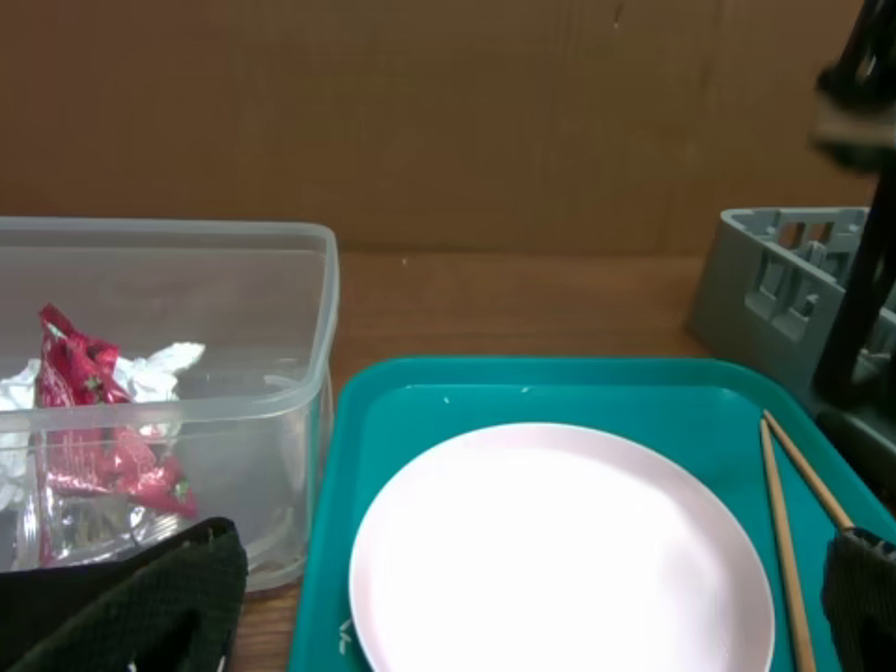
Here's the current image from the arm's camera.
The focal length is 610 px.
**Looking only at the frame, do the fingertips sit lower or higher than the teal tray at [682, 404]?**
In the frame, the fingertips appear lower than the teal tray at [682, 404].

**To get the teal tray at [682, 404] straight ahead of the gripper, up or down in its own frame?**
Move the gripper down.

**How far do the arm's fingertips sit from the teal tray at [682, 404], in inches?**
Around 13.5 in to the teal tray at [682, 404].

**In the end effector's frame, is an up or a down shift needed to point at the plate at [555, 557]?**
You'd move down.

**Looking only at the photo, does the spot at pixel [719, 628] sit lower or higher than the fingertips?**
In the photo, the spot at pixel [719, 628] appears lower than the fingertips.

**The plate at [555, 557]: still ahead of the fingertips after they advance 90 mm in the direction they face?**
yes

